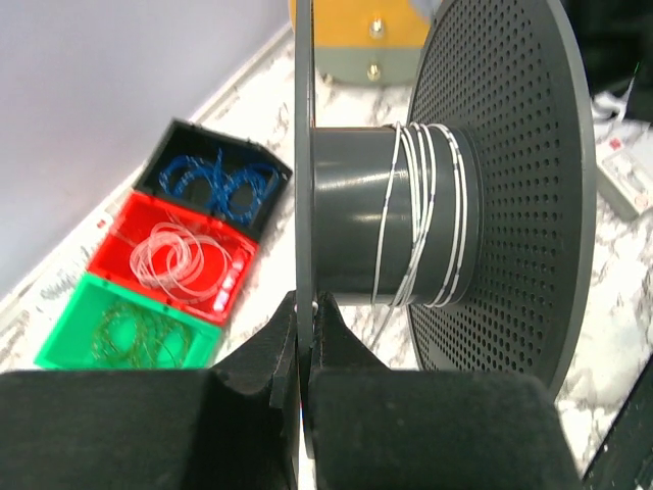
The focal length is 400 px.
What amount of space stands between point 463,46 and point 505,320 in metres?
0.108

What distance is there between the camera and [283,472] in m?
0.074

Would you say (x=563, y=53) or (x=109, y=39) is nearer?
(x=563, y=53)

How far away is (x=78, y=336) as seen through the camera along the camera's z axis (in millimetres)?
509

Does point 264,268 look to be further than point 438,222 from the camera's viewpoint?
Yes

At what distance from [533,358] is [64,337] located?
21.33 inches

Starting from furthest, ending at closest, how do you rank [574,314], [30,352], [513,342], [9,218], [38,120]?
[30,352], [9,218], [38,120], [513,342], [574,314]

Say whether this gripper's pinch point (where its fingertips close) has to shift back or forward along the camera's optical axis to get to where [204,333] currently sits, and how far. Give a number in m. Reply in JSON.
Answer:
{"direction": "forward", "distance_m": 0.353}

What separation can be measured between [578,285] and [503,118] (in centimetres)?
6.3

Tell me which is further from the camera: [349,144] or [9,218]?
[9,218]

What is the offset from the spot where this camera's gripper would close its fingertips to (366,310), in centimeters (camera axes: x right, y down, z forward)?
(5.7, 6.3, 39.3)

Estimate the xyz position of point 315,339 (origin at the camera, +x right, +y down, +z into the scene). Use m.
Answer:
(-0.003, 0.022, 0.098)

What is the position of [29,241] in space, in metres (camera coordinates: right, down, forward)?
(-0.428, -0.012, 0.562)

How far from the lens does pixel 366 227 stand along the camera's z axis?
0.482ft

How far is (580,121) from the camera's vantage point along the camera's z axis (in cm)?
9.8

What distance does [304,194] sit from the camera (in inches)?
3.52

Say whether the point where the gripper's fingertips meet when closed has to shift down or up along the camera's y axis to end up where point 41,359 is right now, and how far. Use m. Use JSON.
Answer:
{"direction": "down", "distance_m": 0.111}

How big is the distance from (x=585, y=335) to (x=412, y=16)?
1.537 ft

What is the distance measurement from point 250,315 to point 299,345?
46.9 centimetres

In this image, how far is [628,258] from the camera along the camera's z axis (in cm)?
54.1

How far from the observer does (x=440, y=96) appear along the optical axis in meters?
0.184

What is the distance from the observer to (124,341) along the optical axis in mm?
546

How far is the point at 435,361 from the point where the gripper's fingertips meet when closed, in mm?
86

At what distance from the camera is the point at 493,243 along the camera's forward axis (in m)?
0.142

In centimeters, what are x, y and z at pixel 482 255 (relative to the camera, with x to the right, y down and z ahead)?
(5.7, 0.2, 14.8)

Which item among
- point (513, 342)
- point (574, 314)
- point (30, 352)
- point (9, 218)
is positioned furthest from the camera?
point (30, 352)

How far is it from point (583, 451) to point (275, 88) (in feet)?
2.220
